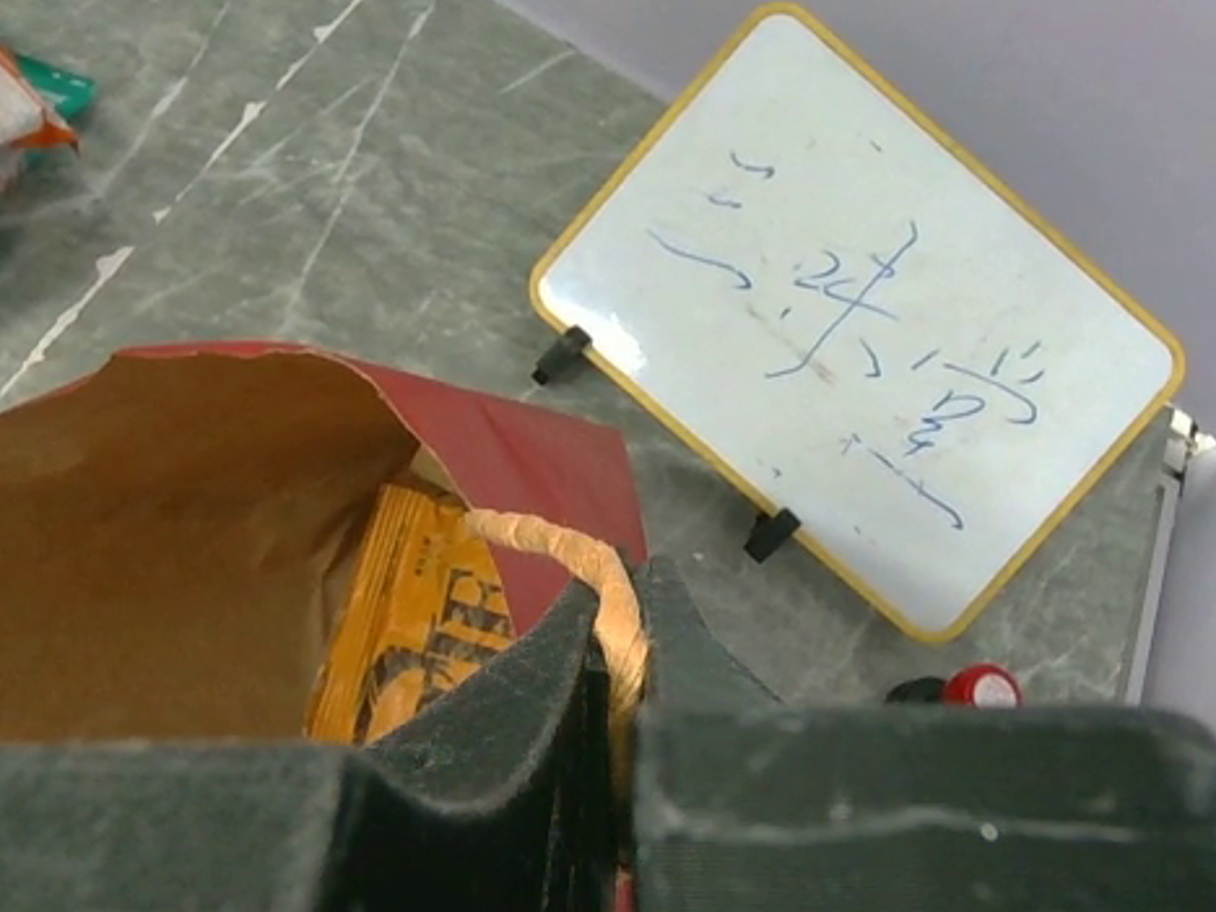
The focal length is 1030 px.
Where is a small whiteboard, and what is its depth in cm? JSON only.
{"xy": [863, 326], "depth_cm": 54.0}
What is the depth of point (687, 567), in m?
0.546
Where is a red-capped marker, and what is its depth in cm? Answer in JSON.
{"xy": [980, 684], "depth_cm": 49.0}
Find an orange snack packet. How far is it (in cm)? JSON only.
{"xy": [409, 624], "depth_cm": 40.6}
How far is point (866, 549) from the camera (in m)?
0.545
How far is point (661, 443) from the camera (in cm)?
56.9
